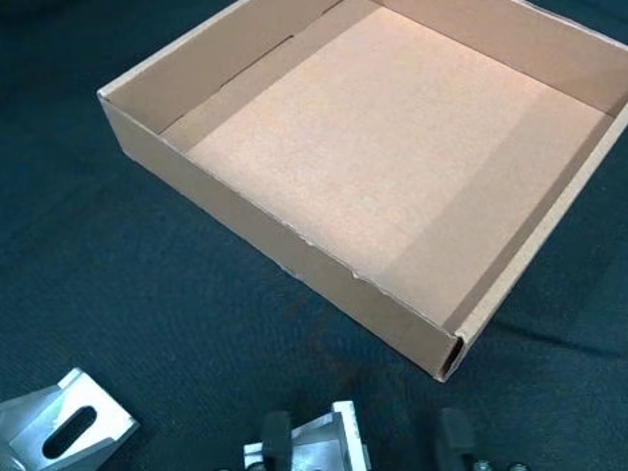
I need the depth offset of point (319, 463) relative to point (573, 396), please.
About -0.030 meters.

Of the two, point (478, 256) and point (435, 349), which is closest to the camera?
Point (435, 349).

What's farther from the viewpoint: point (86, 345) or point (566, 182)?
Point (566, 182).

